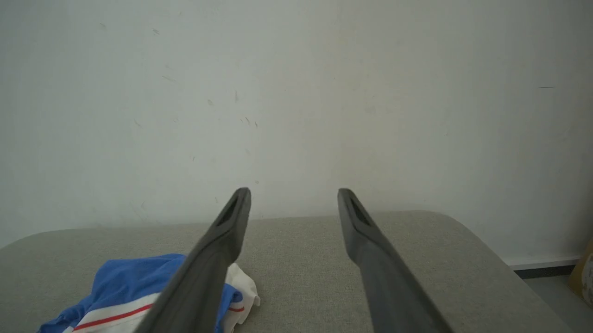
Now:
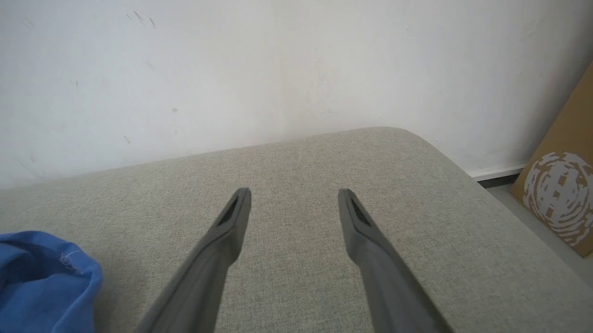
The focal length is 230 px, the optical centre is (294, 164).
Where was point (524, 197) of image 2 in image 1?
[583, 291]
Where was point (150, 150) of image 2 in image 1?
hidden
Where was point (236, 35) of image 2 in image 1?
[312, 134]
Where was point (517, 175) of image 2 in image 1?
[572, 266]
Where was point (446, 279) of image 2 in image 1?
out of view
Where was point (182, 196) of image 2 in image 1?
[267, 254]
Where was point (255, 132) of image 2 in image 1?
[314, 203]
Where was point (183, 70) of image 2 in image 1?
[269, 155]
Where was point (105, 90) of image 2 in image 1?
[211, 164]
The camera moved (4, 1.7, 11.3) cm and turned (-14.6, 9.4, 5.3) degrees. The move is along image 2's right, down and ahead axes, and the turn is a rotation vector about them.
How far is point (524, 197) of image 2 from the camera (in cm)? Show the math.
Match in image 1: (583, 291)
Lens distortion: too large to triangulate
Depth ≈ 64.4 cm
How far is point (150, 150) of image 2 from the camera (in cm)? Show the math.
Match in image 1: hidden, so can't triangulate
Depth ≈ 50.0 cm
